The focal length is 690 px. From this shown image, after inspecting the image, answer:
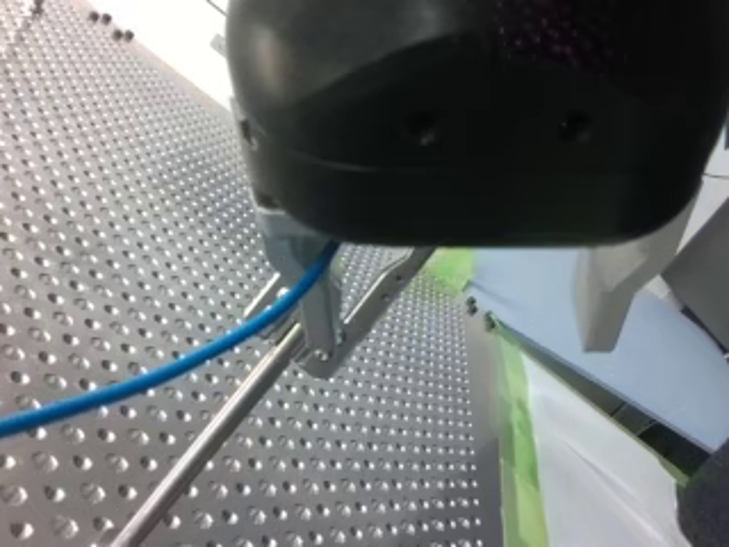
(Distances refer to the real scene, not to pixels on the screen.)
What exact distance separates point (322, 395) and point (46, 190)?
19.9 centimetres

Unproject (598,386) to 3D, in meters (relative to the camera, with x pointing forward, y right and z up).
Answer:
(0.887, 0.306, -0.148)

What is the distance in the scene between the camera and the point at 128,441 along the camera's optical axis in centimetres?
29.1

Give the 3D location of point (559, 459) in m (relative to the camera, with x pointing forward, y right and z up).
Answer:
(0.617, 0.177, -0.169)

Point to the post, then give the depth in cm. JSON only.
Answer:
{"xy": [203, 438], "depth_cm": 22.1}

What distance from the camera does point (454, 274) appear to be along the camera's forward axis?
875 millimetres

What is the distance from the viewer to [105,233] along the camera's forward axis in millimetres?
420

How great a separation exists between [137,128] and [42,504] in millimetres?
411

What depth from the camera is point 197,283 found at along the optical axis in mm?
440

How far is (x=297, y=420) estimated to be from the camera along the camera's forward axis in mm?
383

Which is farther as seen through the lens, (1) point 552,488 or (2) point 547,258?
(2) point 547,258

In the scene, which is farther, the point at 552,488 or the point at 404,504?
the point at 552,488

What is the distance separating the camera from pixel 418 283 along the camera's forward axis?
77.2 centimetres

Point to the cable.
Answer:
[92,399]

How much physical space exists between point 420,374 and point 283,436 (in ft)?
0.687

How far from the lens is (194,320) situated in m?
0.401

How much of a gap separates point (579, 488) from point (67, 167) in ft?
1.570

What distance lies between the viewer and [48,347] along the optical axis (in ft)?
1.009

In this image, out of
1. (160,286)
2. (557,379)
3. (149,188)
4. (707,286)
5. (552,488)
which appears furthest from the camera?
(707,286)
